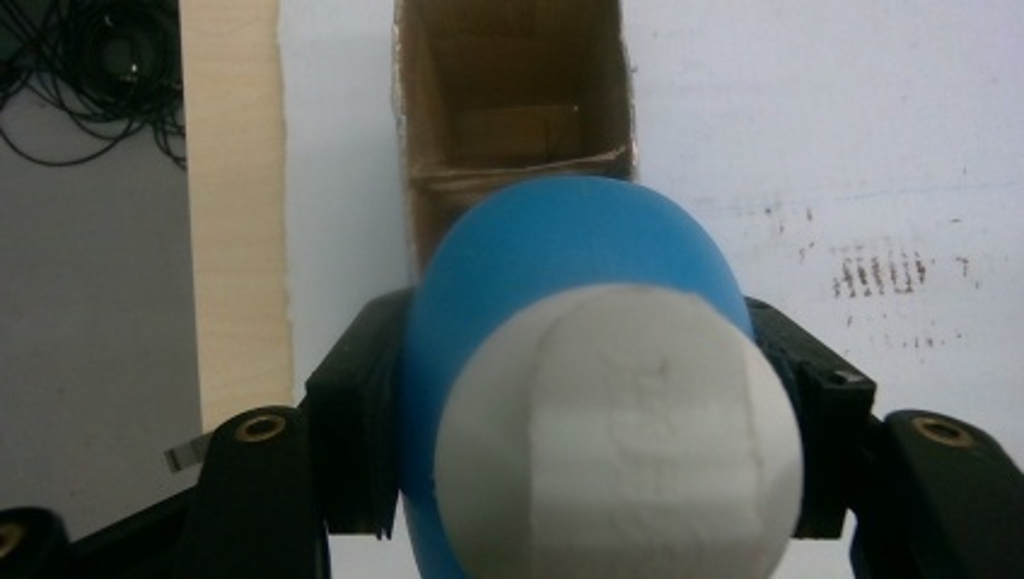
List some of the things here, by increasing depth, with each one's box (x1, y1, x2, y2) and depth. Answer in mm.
1. brown cardboard box: [394, 0, 635, 268], 375 mm
2. black cable: [0, 0, 186, 169], 1076 mm

